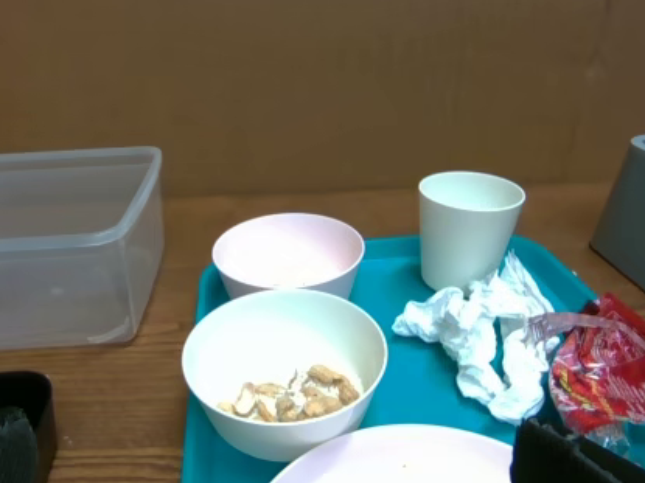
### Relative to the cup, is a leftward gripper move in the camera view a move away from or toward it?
Away from

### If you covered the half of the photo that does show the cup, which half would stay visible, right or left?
Left

